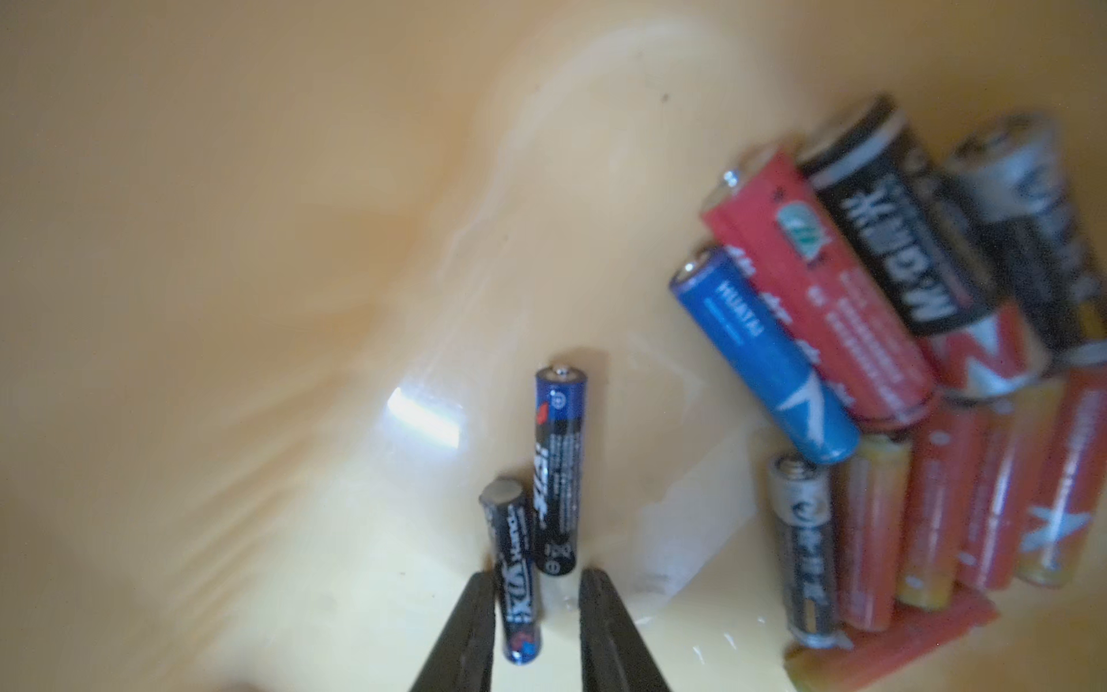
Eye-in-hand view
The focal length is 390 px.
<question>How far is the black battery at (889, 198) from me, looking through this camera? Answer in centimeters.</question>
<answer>5.6 centimeters, roughly.</answer>
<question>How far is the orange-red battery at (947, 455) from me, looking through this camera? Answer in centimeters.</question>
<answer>6.8 centimeters, roughly.</answer>
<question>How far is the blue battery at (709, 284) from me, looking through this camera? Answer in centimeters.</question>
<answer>6.4 centimeters, roughly.</answer>
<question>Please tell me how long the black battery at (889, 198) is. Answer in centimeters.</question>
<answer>Around 3.6 centimeters long.</answer>
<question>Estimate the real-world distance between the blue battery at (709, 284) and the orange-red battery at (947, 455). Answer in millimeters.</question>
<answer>Roughly 52 millimeters in a straight line.</answer>
